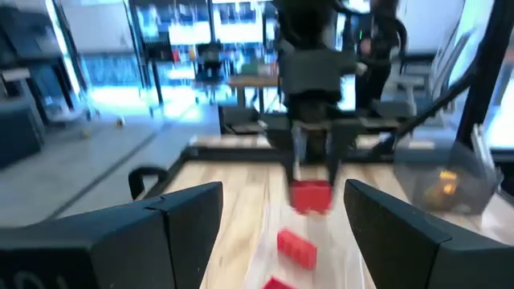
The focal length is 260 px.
Seen from the wrist camera, the red block is offset from the fingertips by 3.8 cm to the right.
In the wrist view, the vertical jog that puts the tool tip in line with the red block is 7.6 cm down.
